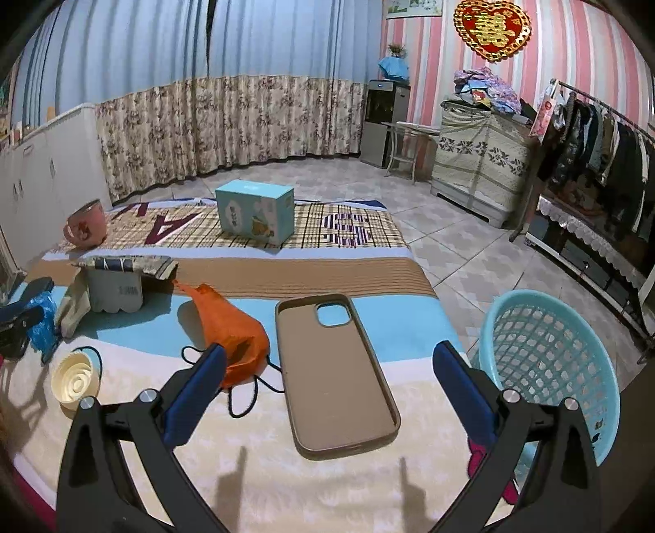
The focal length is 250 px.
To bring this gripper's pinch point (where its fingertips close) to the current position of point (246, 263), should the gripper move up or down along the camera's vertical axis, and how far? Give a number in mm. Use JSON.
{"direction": "up", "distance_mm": 44}

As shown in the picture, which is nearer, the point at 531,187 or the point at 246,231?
the point at 246,231

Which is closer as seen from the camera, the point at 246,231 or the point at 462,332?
the point at 246,231

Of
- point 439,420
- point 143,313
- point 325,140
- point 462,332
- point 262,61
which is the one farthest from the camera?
point 325,140

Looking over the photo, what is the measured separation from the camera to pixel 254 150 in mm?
2259

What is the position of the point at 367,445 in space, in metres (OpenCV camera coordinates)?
(0.027, 0.122, 0.143)

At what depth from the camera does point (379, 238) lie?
1.205 feet

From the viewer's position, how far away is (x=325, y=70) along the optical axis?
2060 mm

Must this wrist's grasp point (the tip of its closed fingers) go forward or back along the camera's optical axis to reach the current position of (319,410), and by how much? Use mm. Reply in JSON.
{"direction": "forward", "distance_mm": 32}

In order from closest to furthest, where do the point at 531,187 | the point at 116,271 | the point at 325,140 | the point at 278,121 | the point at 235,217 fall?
the point at 116,271
the point at 235,217
the point at 531,187
the point at 278,121
the point at 325,140

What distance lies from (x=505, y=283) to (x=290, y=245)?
1255mm

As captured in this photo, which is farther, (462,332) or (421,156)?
(421,156)

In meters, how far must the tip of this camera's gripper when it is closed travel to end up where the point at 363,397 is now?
0.078

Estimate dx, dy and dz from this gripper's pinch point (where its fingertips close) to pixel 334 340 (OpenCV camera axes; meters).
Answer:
(0.004, 0.026, 0.087)

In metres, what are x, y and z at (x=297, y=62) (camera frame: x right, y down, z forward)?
(-0.306, -2.053, 1.882)

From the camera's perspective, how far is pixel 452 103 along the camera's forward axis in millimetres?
1534

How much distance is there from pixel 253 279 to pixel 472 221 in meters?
1.897

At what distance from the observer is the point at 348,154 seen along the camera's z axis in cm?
291.5

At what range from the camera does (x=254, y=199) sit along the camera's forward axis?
1.010ft

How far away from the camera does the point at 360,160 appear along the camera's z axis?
2773mm

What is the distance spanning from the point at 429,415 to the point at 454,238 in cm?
148.5

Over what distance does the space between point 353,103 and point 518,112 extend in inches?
72.90

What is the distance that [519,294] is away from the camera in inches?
9.84

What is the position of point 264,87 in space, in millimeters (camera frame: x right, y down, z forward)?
(-613, -1735, 1895)

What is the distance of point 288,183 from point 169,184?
3.871 ft

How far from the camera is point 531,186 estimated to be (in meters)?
1.449

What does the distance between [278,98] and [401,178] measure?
4.877ft
